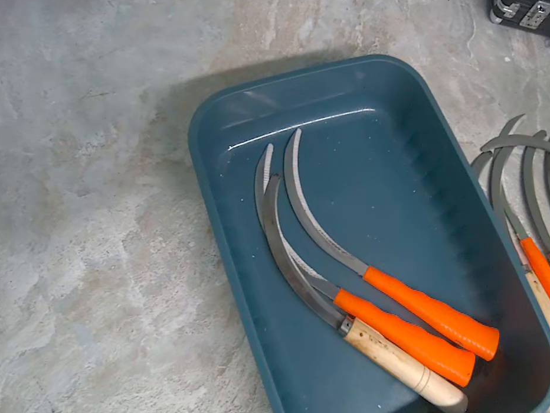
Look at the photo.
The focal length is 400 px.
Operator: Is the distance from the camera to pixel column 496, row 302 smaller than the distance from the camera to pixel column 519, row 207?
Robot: yes
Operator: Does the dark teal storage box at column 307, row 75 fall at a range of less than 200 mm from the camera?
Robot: no
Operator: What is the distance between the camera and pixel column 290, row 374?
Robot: approximately 359 mm
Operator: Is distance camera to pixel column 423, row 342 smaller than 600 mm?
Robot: yes
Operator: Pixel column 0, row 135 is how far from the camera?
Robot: approximately 418 mm
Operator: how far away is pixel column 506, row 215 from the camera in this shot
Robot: approximately 417 mm
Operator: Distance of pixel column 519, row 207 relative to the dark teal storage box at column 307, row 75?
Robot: approximately 281 mm
